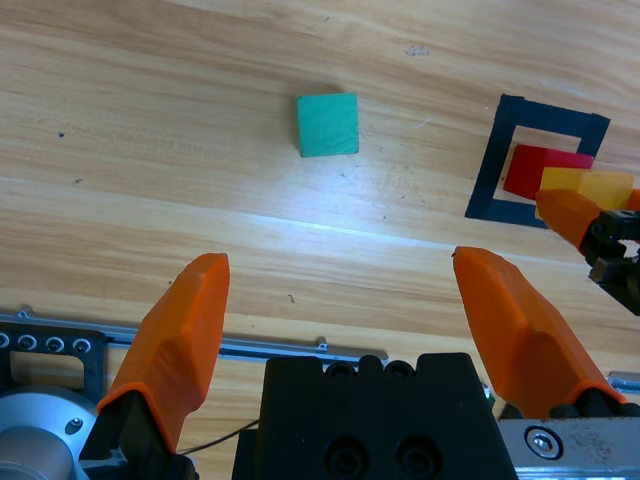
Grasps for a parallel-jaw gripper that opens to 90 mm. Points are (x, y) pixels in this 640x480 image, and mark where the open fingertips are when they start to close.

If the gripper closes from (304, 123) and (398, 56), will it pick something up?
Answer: No

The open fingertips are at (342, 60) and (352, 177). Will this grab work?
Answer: Yes

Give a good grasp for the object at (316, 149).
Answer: [[280, 125], [364, 121]]

